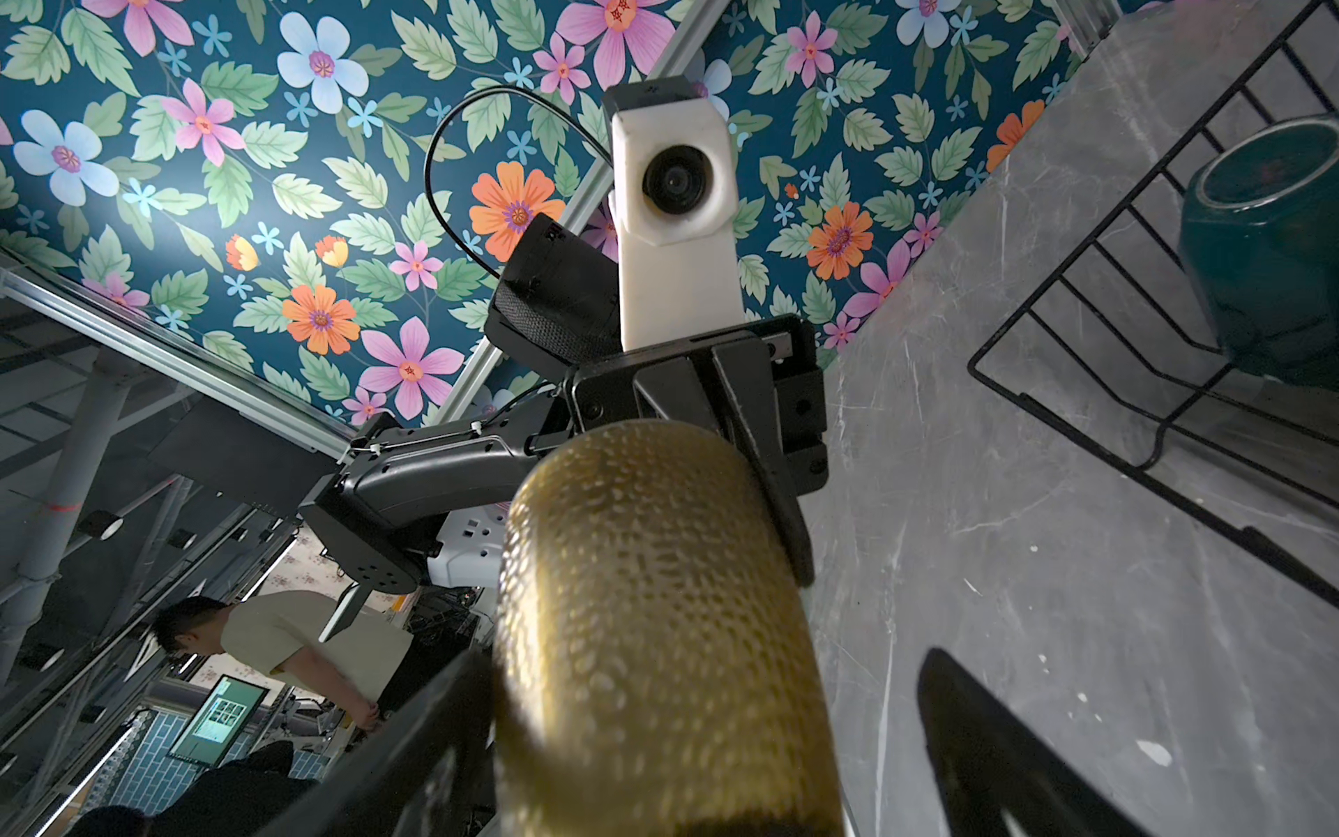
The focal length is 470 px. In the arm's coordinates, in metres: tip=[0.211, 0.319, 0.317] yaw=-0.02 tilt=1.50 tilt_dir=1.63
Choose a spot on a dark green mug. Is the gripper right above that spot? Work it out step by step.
Dark green mug: at (1243, 294)
Where the gripper would land: (694, 674)
Offset right in the image: about 0.190 m
Offset up in the image: about 0.173 m
Image right, in the arm's axes = (cos(yaw), sin(yaw)) = (cos(-0.02), sin(-0.02)) = (1.000, -0.020)
Image up, in the arm's axes = (-sin(yaw), cos(yaw)) = (0.020, 1.000)
Move = offset right * image right + offset up * image up = 0.190 * (1.000, -0.020) + 0.173 * (0.020, 1.000) = (0.193, 0.169) m
Goal = tip + move = (0.211, 0.319) + (0.193, 0.169) = (0.404, 0.488) m
Length of the move = sqrt(0.193^2 + 0.169^2) = 0.257 m
Lined up (within 0.02 m)? 0.257 >= 0.02, so no
